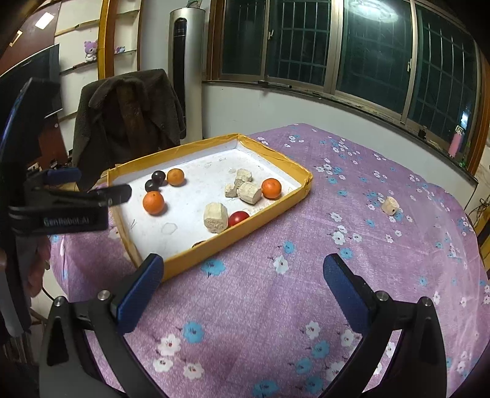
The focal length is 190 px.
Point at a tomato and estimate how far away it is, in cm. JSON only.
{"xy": [237, 214], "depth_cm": 24.5}
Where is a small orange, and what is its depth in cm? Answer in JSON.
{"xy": [271, 187], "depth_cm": 29.7}
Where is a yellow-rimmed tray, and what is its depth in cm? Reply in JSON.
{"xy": [210, 163], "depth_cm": 37.7}
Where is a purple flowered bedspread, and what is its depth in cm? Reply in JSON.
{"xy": [250, 322], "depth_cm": 15.8}
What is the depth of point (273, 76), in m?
1.43
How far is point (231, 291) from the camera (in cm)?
18.5
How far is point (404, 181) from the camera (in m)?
0.42
